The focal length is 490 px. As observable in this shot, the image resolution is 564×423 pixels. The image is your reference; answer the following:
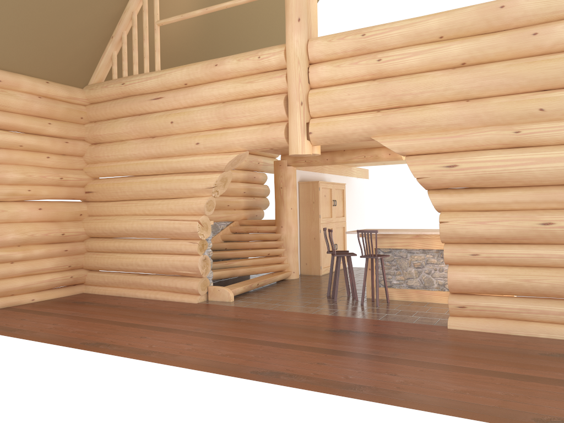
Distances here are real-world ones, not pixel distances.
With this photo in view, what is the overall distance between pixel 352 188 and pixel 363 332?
9.79m

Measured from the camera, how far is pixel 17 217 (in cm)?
926

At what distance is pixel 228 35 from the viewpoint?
500 inches

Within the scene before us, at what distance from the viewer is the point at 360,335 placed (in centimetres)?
655

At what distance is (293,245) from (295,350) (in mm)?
6120

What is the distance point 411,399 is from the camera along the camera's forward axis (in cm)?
433

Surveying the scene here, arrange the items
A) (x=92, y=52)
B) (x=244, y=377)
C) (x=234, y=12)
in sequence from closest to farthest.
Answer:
(x=244, y=377), (x=92, y=52), (x=234, y=12)

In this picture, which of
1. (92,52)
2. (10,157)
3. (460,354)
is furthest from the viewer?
(92,52)

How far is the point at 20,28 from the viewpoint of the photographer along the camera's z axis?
28.8 ft

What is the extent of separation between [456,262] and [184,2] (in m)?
8.25

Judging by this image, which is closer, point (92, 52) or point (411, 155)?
point (411, 155)

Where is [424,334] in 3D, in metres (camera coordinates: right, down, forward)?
(1.90, 1.64, 6.51)

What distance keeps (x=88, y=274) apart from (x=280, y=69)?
19.8ft

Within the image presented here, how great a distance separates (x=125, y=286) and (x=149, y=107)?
366 centimetres

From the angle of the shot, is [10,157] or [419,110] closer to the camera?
[419,110]

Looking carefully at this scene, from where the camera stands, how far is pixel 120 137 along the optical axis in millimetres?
10103

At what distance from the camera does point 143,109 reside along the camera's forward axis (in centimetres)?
979

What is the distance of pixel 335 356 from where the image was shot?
5.63m

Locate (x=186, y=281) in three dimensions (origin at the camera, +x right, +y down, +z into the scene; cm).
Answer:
(-179, 133, 922)

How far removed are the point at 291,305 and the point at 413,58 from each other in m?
4.52

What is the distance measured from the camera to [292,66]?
26.0ft

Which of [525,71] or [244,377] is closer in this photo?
[244,377]

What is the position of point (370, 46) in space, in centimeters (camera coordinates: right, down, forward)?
(136, -252, 747)
